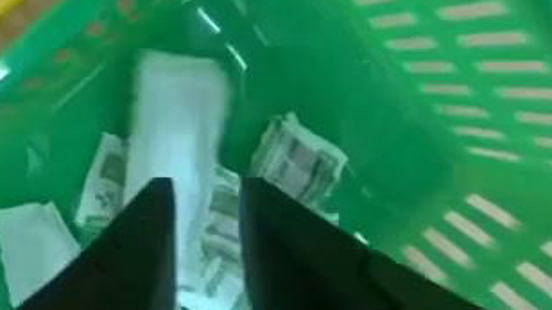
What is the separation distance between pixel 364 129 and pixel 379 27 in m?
0.027

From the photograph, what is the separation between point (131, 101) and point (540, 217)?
97 millimetres

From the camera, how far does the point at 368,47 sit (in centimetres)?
15.1

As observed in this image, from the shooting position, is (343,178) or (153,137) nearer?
(153,137)

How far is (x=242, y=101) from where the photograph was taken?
0.482 feet

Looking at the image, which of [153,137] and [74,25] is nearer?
[74,25]

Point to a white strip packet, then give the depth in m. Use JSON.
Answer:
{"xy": [181, 113], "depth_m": 0.136}

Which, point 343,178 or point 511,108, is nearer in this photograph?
point 511,108

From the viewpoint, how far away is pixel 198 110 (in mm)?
137

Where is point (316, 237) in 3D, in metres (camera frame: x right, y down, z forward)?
(0.005, 0.011, 0.083)

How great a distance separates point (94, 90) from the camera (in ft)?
0.445

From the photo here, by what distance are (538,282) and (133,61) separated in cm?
10.1

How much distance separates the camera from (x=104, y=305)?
0.198ft

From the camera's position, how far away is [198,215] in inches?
5.67

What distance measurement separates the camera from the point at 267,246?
89 millimetres

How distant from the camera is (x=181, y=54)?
0.458 ft

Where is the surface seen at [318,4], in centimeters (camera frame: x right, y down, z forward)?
(1.0, -3.7, 14.6)

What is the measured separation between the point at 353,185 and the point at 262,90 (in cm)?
3.6
